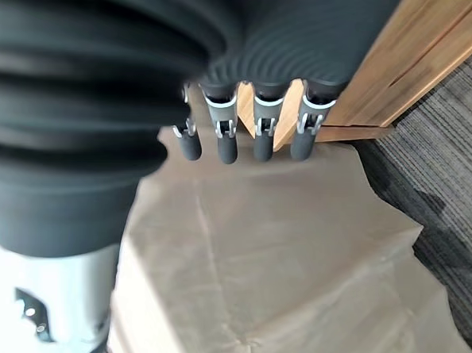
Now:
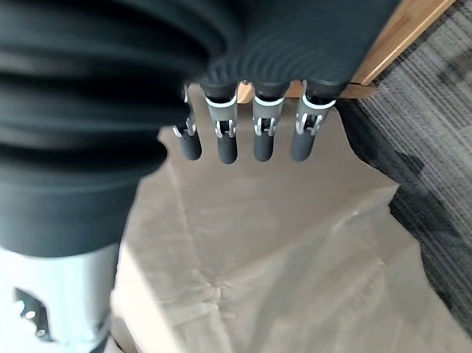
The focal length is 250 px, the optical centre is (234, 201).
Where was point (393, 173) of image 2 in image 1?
[413, 211]
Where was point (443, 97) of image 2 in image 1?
[463, 139]
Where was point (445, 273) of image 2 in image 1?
[470, 317]
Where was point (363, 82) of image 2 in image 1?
[382, 124]
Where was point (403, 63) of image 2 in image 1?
[421, 106]
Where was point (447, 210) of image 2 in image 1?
[471, 252]
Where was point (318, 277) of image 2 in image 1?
[348, 331]
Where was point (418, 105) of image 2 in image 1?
[437, 146]
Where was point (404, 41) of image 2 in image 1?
[424, 88]
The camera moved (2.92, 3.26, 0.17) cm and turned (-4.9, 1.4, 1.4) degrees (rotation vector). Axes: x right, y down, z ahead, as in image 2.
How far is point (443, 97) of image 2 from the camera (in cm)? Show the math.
Match in image 1: (463, 139)
Lens distortion: small
Corrected for the turn = (463, 139) rotated by (4.9, -1.4, -1.4) degrees = (456, 112)
Disparity in y = 112 − 97 = 15 px
Pixels from centre = 112 − 201 = -89 px
Depth = (focal length × move down − pixels from centre × move ahead) ÷ disparity = (250 × 3.26 − (-89) × 0.17) ÷ 15 = (815 − (-15.13)) ÷ 15 = 830.13 ÷ 15 = 55.3 cm
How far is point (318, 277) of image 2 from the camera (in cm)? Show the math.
Match in image 1: (348, 331)
Lens distortion: small
Corrected for the turn = (348, 331) rotated by (4.9, -1.4, -1.4) degrees = (339, 301)
Disparity in y = 301 − 277 = 24 px
Pixels from centre = 301 − 201 = 100 px
Depth = (focal length × move down − pixels from centre × move ahead) ÷ disparity = (250 × 3.26 − 100 × 0.17) ÷ 24 = (815 − 17) ÷ 24 = 798 ÷ 24 = 33.2 cm
